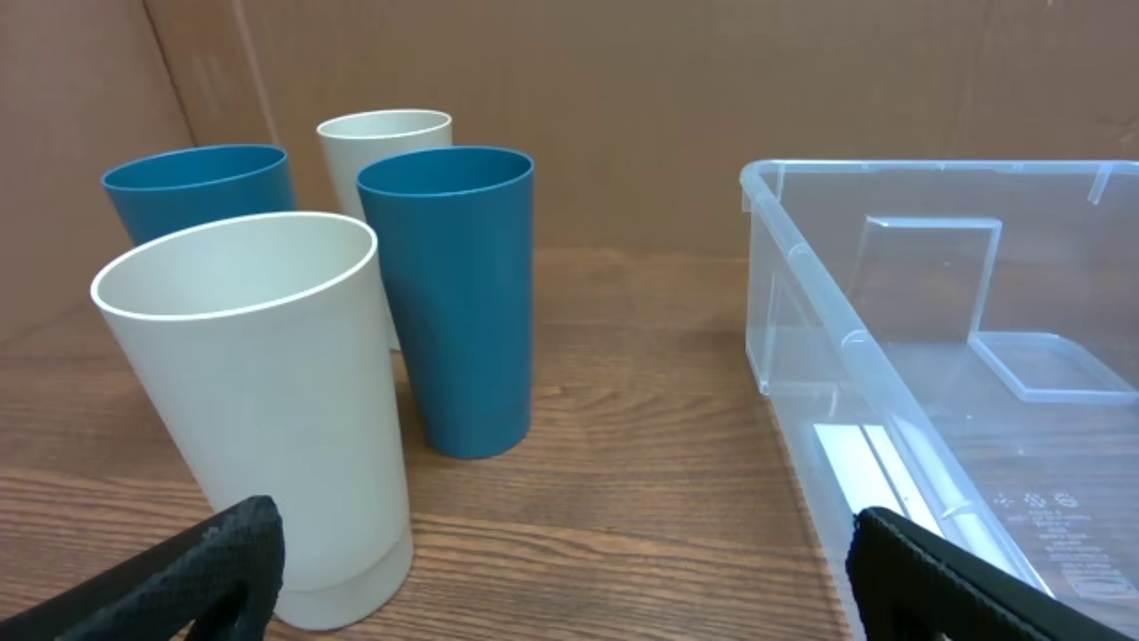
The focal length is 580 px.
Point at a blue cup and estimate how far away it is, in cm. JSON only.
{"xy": [449, 194], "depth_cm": 25.5}
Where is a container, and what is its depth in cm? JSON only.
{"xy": [944, 278], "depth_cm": 41.1}
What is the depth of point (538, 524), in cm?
30.4
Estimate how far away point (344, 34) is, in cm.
55.1
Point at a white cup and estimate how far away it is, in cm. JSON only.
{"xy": [246, 312], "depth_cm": 16.8}
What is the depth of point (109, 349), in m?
0.464
